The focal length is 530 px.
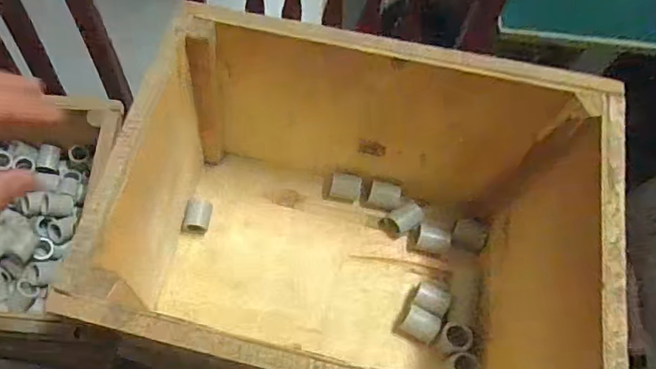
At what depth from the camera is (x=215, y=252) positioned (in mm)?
644

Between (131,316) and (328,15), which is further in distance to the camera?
(328,15)

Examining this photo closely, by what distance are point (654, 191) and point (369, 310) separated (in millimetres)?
591

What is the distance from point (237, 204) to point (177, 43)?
25.6 centimetres

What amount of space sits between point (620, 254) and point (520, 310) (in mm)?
141

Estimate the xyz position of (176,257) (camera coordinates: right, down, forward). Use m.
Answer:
(-0.191, 0.092, 0.633)

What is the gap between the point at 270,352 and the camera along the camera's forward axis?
36.1 cm

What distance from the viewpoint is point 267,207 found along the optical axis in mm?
680

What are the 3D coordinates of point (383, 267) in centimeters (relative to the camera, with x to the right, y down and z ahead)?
(6.4, 10.3, 66.9)

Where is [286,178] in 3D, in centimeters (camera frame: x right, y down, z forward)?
(-5.9, -0.7, 70.2)

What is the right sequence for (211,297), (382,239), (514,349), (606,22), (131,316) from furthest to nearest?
(606,22) > (382,239) > (211,297) > (514,349) > (131,316)

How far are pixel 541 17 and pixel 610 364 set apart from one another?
74.3cm

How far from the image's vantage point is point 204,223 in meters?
0.643

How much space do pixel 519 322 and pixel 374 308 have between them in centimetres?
16.2

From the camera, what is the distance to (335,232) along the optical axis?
682mm

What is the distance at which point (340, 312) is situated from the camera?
0.637 meters

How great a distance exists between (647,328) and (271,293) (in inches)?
26.27

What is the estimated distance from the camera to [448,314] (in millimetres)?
644

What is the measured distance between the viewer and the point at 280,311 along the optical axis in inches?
24.54

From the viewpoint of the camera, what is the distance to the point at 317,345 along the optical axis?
612 millimetres

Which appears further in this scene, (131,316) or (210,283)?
(210,283)

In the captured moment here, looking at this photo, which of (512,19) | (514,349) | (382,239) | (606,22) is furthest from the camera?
(512,19)
